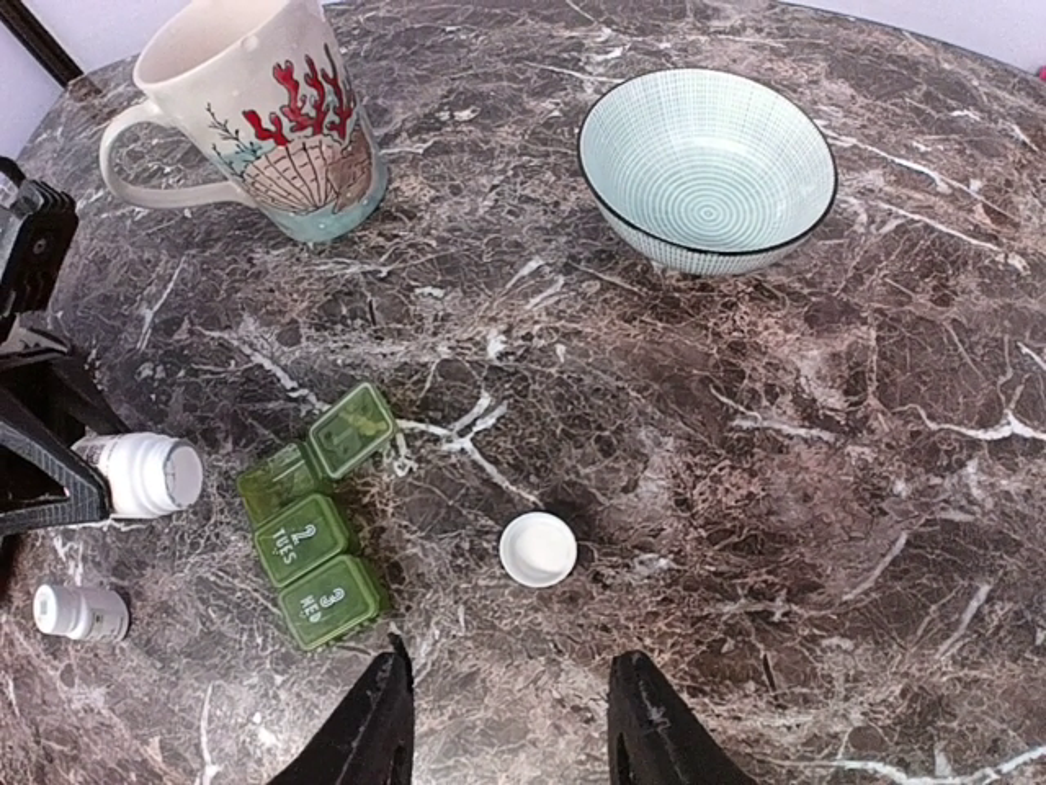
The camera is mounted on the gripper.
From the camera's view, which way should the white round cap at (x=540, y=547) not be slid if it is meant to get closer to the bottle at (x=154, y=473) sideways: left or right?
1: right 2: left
1
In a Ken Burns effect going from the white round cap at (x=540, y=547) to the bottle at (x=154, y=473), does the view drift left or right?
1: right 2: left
2
